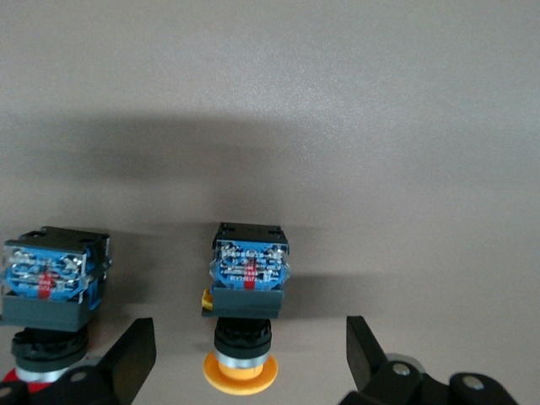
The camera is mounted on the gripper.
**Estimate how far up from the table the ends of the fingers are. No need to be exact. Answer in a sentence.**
The tips are 2 cm up.

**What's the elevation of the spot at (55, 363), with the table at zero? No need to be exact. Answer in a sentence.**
It's 3 cm up.

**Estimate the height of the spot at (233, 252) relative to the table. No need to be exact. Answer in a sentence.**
Its height is 2 cm.

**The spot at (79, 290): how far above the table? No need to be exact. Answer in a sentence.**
It's 3 cm up.

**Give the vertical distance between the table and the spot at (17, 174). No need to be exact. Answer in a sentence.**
It's 0 cm up.

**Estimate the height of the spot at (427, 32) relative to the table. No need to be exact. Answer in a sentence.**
It's 0 cm up.

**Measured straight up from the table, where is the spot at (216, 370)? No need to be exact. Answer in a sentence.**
Its height is 2 cm.

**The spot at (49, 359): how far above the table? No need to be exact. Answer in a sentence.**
Its height is 3 cm.

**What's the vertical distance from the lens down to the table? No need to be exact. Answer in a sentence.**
It's 17 cm up.

